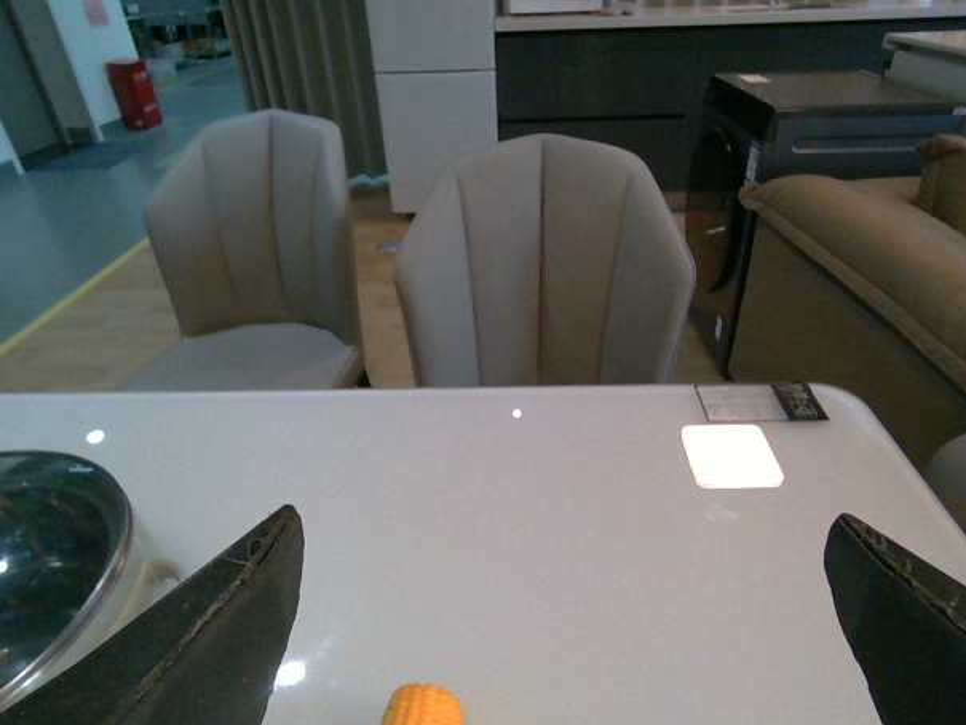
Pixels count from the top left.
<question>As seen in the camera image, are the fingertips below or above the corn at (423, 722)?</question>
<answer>above</answer>
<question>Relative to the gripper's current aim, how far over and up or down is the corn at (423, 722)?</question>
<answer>left 6.0 centimetres, then down 28.5 centimetres</answer>
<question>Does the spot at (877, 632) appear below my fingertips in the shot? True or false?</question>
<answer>true</answer>
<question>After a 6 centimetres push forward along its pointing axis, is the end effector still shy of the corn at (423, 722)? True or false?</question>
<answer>true</answer>
